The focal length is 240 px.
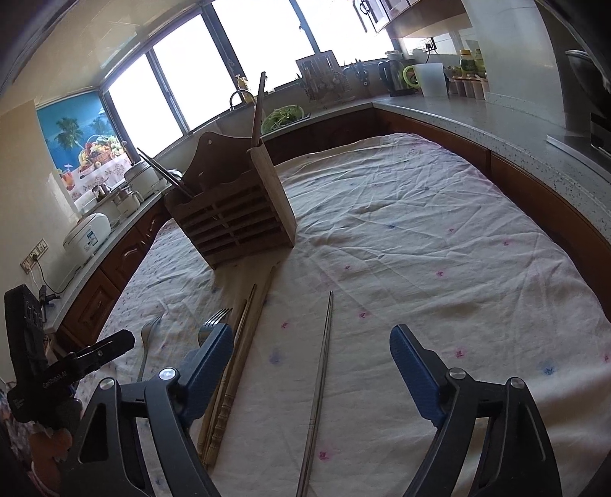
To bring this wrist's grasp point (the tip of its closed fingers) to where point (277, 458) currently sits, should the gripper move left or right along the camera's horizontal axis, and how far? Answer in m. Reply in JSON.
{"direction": "left", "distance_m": 0.025}

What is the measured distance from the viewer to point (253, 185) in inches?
10.20

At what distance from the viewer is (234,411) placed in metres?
0.163

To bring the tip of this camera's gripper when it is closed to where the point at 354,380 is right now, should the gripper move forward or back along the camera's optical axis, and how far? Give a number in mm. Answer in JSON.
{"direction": "forward", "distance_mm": 27}

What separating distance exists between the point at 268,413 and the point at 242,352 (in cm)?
6.9

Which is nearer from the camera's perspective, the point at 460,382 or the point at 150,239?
the point at 460,382

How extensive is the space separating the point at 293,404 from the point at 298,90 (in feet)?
5.938

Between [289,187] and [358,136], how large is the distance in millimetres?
865

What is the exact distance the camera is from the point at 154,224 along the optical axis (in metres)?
1.233

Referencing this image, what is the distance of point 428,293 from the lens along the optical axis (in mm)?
185

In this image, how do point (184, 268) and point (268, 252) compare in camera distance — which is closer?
point (268, 252)

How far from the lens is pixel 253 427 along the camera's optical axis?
0.149 metres

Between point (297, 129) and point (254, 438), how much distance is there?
50.25 inches

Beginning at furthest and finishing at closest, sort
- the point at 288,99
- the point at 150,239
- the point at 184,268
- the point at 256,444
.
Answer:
the point at 288,99, the point at 150,239, the point at 184,268, the point at 256,444

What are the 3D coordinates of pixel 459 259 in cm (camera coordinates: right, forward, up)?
(14.4, 19.6, 0.3)

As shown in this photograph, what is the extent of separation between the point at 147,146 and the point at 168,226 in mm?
1929

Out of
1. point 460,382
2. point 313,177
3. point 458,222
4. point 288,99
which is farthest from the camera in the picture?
point 288,99

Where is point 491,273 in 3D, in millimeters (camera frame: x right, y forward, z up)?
(165, 168, -10)

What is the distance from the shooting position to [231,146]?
11.19 inches

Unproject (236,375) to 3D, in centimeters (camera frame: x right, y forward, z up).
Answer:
(-6.7, 19.0, -10.3)

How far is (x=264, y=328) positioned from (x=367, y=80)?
5.354 feet

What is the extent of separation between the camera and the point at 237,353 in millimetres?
209

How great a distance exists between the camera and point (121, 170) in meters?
1.573

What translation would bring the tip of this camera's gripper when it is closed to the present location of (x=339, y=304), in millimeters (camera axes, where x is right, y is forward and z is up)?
(26, 86, -2)

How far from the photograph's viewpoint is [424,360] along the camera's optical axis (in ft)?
0.261

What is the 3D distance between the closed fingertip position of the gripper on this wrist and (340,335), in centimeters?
7.0

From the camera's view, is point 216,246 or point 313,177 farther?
point 313,177
